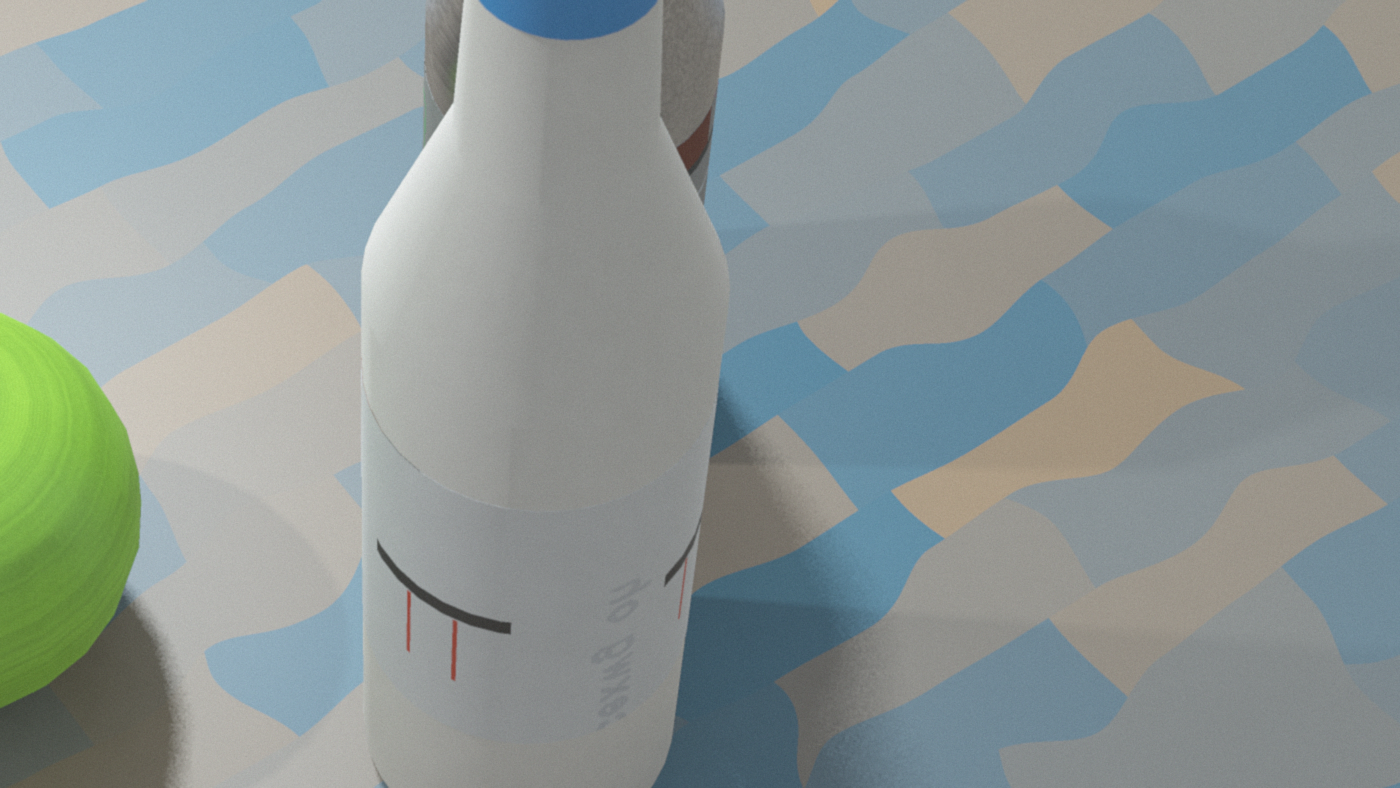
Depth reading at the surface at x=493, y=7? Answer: 20 inches
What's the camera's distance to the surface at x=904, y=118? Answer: 31 inches
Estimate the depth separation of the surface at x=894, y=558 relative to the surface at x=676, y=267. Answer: 6 inches
